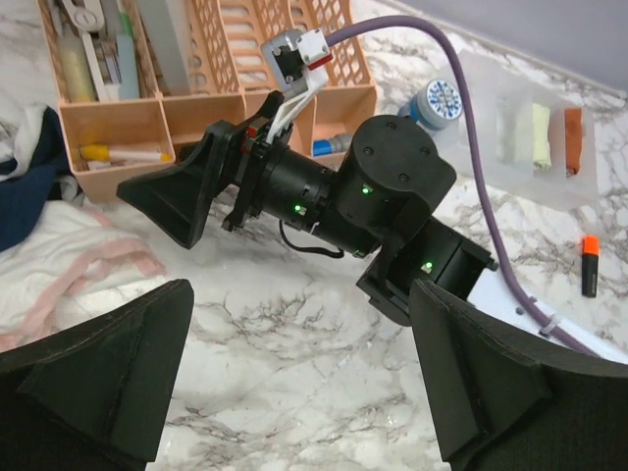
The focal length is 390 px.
**Is the gripper going to be short of the navy cloth at (25, 195) even after moving 10 centimetres in the direction it points?**
Yes

**Does aligning the hand with the navy cloth at (25, 195) involve moving right?**
No

